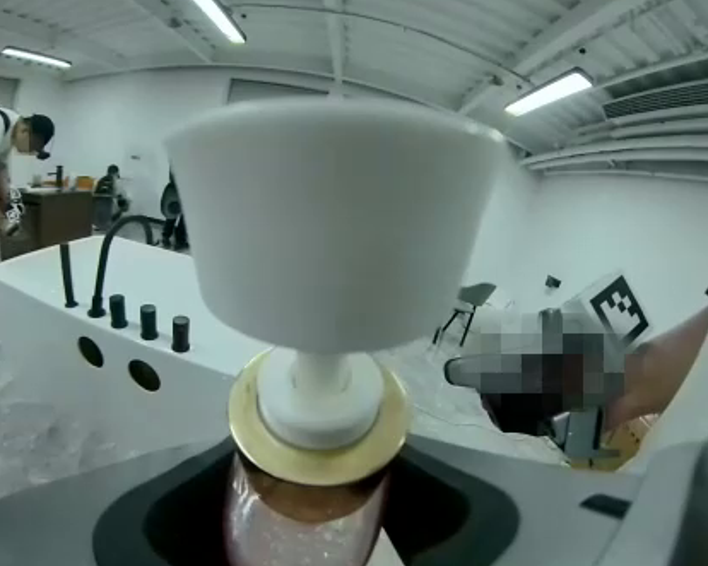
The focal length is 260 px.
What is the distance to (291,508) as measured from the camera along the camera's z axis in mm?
69

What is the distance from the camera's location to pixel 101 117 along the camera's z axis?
2.727 m

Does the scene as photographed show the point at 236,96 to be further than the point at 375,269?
Yes

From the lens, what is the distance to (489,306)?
3.655m

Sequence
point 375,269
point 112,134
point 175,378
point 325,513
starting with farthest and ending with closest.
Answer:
point 112,134 → point 175,378 → point 325,513 → point 375,269

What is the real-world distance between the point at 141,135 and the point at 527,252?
6419 mm

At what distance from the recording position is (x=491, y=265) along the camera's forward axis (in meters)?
4.129

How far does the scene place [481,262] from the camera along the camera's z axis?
162.12 inches

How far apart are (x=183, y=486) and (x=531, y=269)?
4.698m

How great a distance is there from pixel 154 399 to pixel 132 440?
0.999ft

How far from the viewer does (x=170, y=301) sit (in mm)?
713

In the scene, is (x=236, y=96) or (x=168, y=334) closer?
(x=168, y=334)

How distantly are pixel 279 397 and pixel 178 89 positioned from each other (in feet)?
16.337

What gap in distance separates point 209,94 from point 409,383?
4626 mm

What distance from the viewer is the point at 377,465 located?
0.236ft

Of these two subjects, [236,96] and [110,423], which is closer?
[110,423]

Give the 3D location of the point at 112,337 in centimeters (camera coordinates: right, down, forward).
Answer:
(-62.5, 13.1, 48.2)

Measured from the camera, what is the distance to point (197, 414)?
1.835ft

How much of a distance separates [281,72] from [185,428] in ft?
14.917

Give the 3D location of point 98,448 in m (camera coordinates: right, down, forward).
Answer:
(-0.920, 0.606, 0.542)

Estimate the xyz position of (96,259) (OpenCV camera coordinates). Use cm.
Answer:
(-109.6, -13.9, 78.7)

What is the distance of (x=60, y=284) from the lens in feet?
1.764

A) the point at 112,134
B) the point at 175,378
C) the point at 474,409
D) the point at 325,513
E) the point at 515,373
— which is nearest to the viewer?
the point at 325,513
